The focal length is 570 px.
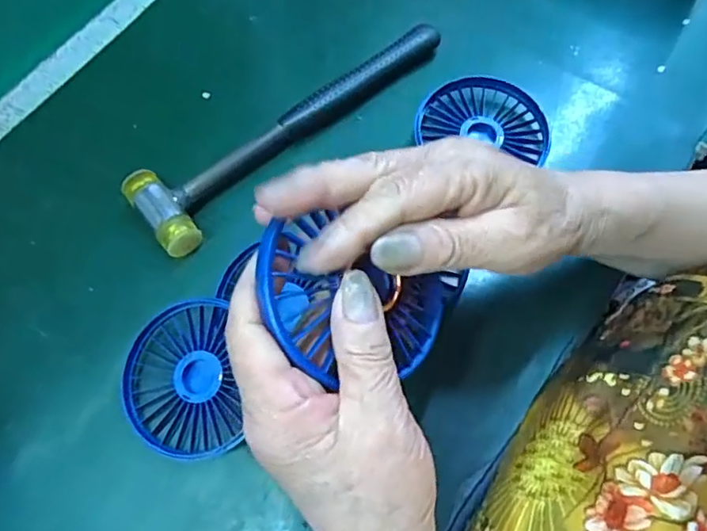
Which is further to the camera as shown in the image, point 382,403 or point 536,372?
point 536,372

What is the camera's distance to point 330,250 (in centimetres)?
21.3

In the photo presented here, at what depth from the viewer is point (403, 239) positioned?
221mm

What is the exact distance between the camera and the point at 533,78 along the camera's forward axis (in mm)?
406

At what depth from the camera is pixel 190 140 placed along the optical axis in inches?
15.79

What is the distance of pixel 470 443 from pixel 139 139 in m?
0.30

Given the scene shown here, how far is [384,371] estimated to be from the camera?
0.21 meters

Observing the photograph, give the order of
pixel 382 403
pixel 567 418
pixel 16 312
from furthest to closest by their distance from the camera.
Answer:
pixel 16 312 > pixel 567 418 > pixel 382 403

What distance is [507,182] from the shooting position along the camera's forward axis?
0.760ft

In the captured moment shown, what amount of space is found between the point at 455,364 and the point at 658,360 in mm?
128

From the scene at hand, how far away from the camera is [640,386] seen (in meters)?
0.24

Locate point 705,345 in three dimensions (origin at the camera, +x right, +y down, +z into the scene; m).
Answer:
(0.137, 0.031, 0.223)

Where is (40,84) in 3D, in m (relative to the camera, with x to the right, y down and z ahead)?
(-0.235, -0.136, 0.427)

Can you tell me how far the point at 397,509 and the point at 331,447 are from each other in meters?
0.03

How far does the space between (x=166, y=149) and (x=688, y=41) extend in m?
0.38

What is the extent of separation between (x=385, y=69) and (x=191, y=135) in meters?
0.14

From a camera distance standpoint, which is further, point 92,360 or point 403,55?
point 403,55

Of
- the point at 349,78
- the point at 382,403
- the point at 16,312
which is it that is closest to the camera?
the point at 382,403

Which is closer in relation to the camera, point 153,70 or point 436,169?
point 436,169

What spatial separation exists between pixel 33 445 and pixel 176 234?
0.15m

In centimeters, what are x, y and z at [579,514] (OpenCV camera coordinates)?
(8.6, 9.5, 21.7)

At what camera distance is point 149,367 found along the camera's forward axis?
0.33m

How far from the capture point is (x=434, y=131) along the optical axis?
380 mm
